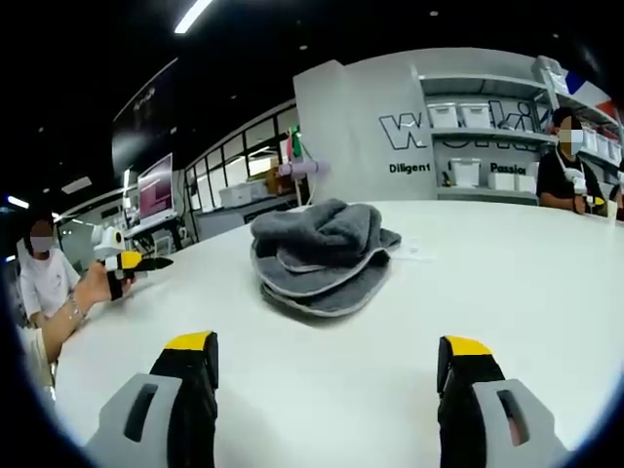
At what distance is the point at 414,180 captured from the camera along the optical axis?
2.25 metres

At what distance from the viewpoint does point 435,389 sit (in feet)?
0.32

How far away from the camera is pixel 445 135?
67.95 inches

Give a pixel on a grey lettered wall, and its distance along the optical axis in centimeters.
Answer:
(409,127), 203.9 centimeters

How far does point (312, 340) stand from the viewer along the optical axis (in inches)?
6.73

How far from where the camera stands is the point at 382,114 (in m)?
2.13

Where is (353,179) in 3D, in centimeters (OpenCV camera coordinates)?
(38.2, -83.2, 256.4)

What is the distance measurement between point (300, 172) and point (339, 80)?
144.2cm

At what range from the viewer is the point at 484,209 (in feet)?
1.79

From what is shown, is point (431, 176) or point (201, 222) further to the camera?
point (201, 222)

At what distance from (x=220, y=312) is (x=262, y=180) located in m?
2.73

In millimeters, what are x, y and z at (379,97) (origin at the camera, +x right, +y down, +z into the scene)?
(702, -1842, 2052)

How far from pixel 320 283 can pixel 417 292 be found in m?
0.11

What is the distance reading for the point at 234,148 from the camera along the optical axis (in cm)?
440.1

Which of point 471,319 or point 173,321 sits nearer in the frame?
point 471,319

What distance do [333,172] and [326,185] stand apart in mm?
217

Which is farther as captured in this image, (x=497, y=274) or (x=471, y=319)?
(x=497, y=274)

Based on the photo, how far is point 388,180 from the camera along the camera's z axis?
7.926 ft
